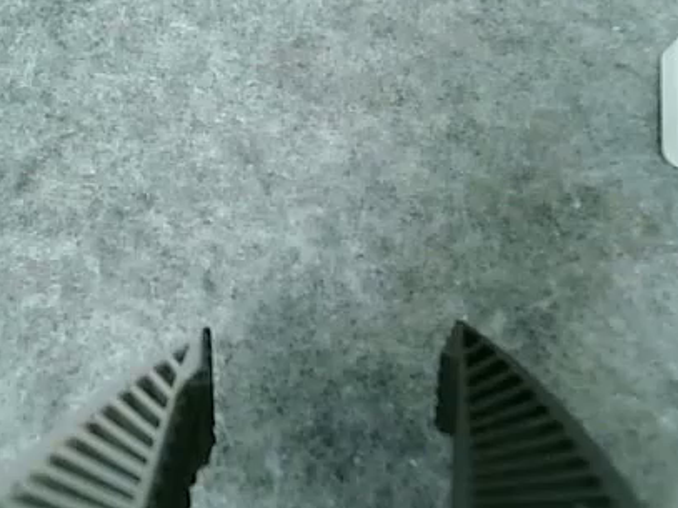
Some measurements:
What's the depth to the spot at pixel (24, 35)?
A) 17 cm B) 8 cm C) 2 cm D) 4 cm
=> A) 17 cm
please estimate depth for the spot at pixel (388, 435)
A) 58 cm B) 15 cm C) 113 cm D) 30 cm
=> B) 15 cm
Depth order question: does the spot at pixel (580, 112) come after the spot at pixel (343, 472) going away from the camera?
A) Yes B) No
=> A) Yes
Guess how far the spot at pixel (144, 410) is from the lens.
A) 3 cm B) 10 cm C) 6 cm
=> B) 10 cm
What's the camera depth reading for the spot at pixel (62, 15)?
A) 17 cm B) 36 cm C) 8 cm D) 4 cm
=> A) 17 cm
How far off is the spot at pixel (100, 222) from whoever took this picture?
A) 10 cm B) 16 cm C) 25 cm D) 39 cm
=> B) 16 cm
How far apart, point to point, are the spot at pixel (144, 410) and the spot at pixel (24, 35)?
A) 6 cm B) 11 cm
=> B) 11 cm
